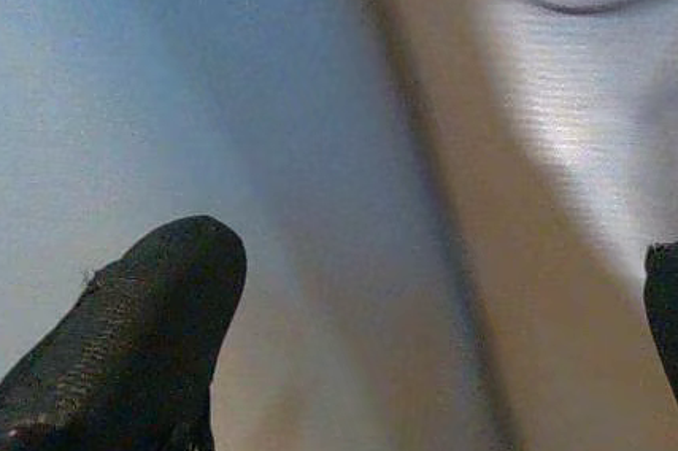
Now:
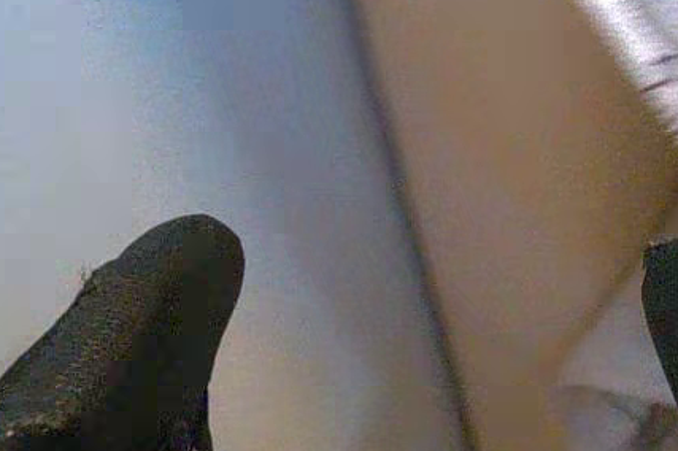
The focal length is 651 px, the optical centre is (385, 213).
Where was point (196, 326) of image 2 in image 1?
on the gripper
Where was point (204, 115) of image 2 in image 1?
hidden
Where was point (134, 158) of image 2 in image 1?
hidden
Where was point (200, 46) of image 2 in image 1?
hidden
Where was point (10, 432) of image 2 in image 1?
on the gripper
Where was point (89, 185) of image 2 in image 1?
out of view
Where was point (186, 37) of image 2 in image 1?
hidden
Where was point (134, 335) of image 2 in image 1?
on the gripper
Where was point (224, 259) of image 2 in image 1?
on the gripper
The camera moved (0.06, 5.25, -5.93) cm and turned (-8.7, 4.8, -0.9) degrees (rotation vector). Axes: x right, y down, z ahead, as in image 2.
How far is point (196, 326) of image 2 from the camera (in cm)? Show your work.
Match in image 1: it moves with the camera, so can't triangulate
Estimated depth ~ 8.2 cm
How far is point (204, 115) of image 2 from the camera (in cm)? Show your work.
Match in image 1: hidden, so can't triangulate
Estimated depth ~ 28.1 cm
